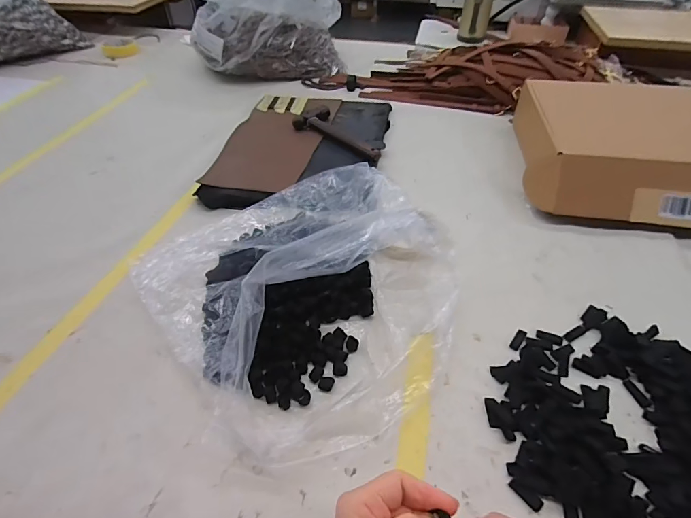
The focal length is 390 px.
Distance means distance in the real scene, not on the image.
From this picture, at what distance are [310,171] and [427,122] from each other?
0.924 feet

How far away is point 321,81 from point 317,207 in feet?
1.689

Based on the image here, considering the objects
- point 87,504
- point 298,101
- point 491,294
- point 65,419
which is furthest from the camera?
point 298,101

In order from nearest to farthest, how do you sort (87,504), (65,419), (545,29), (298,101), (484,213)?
(87,504) → (65,419) → (484,213) → (298,101) → (545,29)

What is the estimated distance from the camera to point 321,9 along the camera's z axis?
88.6 centimetres

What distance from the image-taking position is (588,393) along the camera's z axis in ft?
1.219

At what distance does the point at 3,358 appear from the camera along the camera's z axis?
394 mm

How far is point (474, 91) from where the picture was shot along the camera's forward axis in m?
0.816

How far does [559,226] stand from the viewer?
550 mm

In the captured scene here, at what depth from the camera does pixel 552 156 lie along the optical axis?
1.765ft

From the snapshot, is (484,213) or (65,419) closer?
(65,419)

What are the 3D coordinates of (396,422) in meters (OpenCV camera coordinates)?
(0.046, 0.148, 0.349)

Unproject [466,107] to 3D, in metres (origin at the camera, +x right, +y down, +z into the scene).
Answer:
(0.257, -0.320, 0.818)

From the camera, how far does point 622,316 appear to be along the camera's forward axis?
1.424ft

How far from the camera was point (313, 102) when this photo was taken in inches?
31.15

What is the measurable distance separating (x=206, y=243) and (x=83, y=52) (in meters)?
0.944

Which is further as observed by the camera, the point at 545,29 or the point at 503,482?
the point at 545,29

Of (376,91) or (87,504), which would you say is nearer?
(87,504)

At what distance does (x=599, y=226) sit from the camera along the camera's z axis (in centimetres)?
54.9

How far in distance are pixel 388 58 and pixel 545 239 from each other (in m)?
0.751

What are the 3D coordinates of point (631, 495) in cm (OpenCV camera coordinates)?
(22.8, 18.8, 30.8)

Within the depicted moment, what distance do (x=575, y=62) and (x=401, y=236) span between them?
67.5 centimetres

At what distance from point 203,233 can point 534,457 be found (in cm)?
44.6
